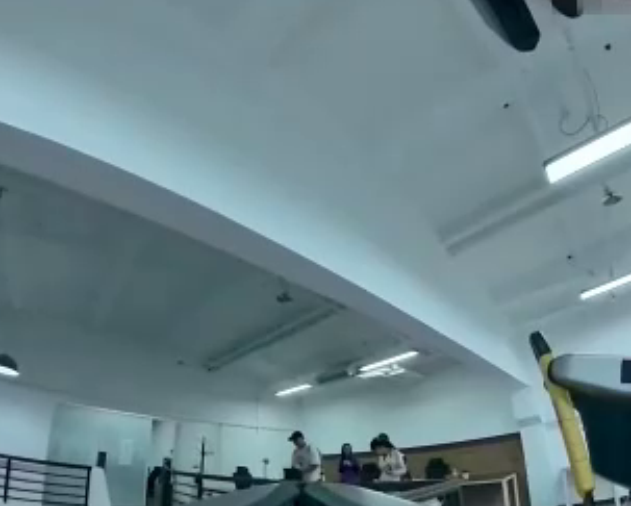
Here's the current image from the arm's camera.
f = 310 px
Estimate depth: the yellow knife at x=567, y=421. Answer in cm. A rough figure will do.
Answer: About 19 centimetres from the camera.
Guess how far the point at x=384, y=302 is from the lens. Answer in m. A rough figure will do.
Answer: Roughly 1.94 metres.
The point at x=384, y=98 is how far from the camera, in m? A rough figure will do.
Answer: It's 2.47 metres away.
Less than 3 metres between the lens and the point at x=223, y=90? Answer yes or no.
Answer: Yes
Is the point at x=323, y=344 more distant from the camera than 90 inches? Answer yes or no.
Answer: Yes
